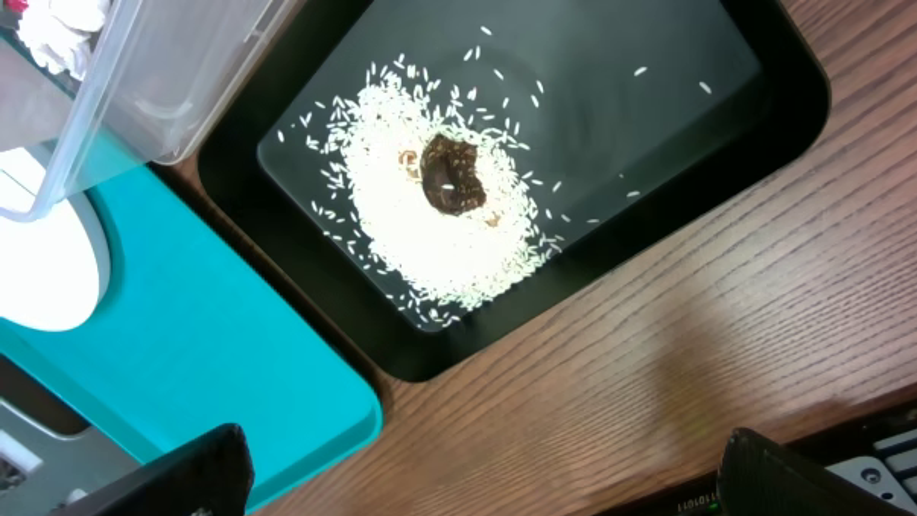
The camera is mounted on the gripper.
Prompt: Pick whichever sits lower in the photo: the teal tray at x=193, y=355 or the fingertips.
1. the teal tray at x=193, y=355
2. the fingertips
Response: 2.

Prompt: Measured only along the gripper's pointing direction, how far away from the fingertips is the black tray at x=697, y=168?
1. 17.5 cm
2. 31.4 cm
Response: 1.

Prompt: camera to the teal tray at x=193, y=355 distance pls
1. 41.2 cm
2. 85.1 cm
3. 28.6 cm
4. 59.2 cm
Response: 1.

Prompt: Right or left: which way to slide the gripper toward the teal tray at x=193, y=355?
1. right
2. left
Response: 2.

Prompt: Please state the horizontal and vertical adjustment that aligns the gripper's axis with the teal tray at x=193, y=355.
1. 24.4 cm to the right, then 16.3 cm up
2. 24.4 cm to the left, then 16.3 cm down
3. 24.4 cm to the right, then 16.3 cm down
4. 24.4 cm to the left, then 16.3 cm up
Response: 2.

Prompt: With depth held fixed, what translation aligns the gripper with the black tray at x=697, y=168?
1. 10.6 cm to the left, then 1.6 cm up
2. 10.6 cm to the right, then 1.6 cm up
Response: 2.

